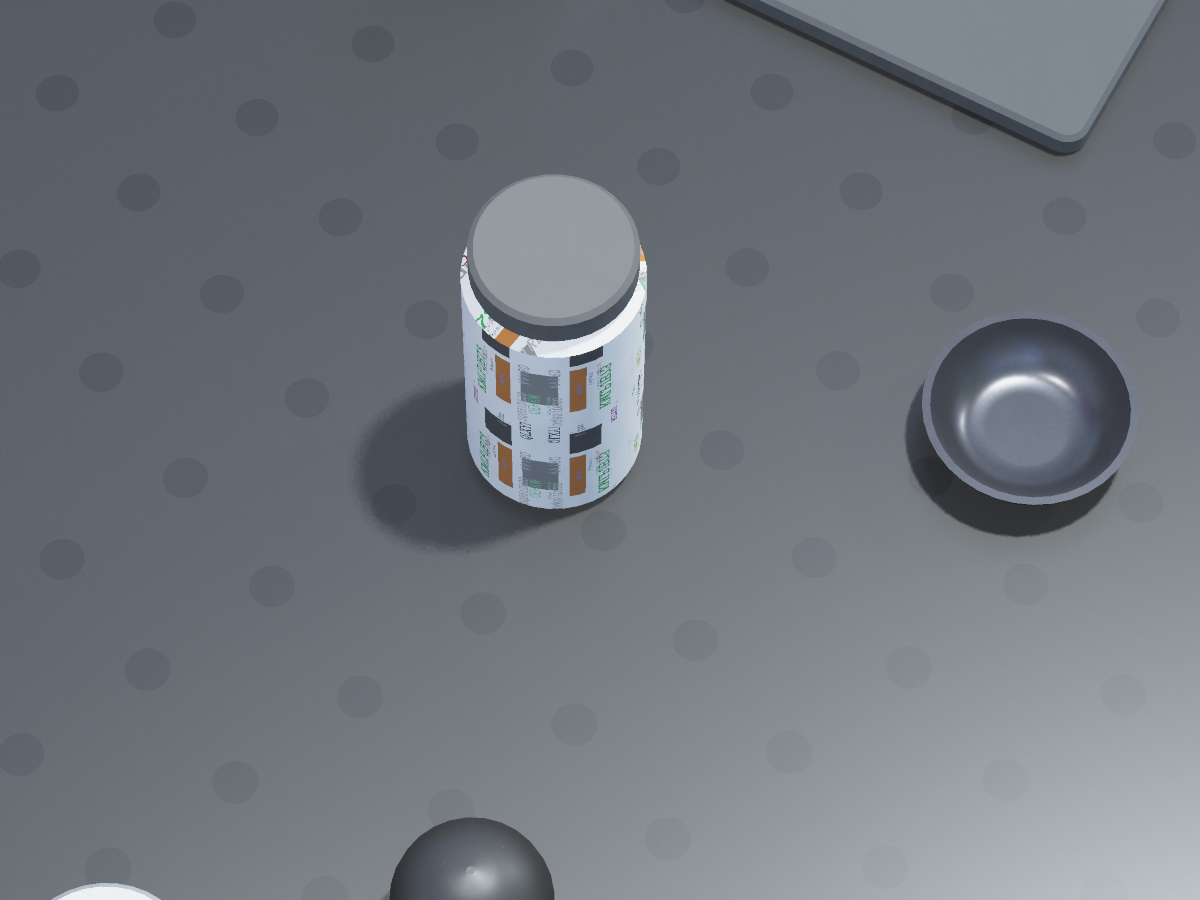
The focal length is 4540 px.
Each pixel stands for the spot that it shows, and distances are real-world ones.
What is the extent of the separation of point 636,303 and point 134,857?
0.265 metres

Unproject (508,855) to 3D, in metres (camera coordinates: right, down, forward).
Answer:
(-0.031, 0.138, 1.539)

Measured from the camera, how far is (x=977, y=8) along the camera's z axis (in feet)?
5.705

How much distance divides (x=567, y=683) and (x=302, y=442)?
13.7cm

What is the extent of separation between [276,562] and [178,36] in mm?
228

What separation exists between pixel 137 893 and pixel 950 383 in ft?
1.260

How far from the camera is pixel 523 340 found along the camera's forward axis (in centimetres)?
154.3

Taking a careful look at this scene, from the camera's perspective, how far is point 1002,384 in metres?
1.676

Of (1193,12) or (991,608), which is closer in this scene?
(991,608)

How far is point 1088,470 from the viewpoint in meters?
1.654

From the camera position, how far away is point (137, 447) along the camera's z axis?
1.666 metres

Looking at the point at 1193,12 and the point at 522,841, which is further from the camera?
the point at 1193,12

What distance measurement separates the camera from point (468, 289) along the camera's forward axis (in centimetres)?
155.3

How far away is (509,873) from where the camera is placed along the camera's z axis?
153.6 centimetres

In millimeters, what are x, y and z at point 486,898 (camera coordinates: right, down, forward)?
(-38, 151, 1530)

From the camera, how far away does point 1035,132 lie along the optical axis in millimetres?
1719

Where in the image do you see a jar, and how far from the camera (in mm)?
[554, 341], 1542 mm

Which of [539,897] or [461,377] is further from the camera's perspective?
[461,377]
